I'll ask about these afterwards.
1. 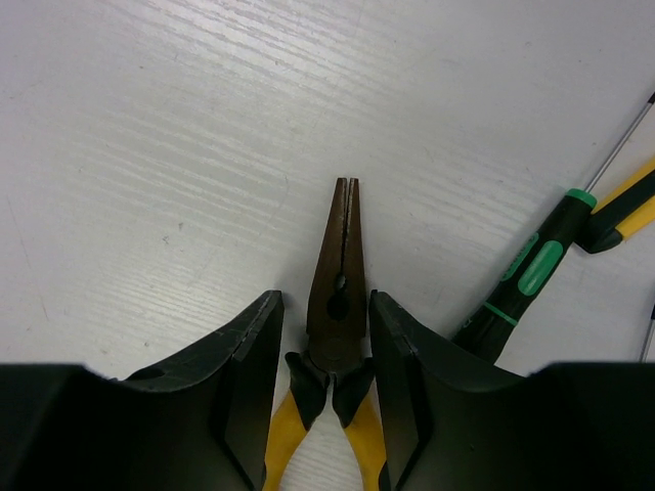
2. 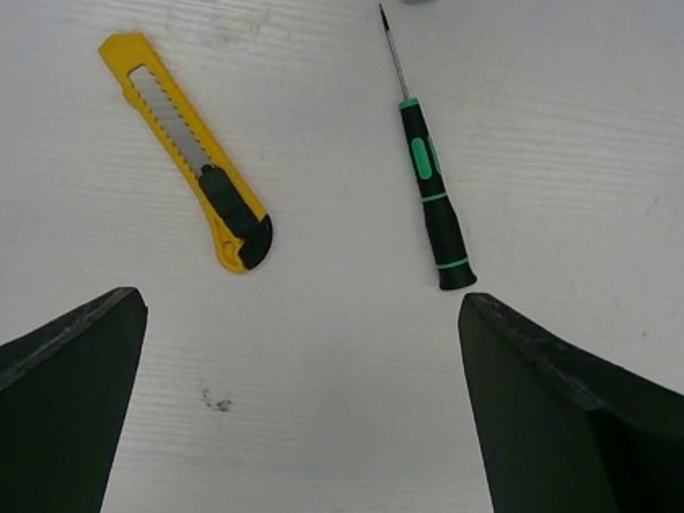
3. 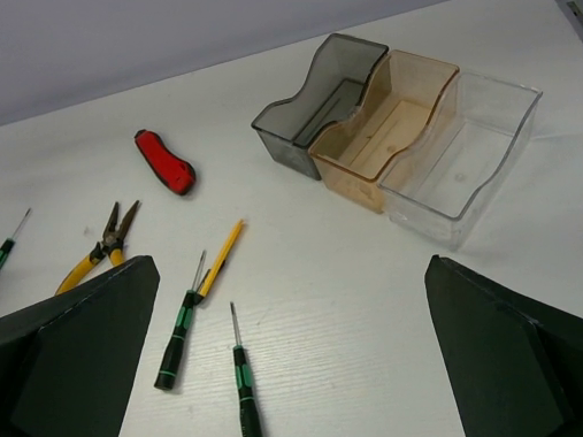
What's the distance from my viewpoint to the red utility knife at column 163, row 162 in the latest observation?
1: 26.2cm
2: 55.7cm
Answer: 2
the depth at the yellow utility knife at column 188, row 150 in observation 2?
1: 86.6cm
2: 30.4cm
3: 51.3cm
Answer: 2
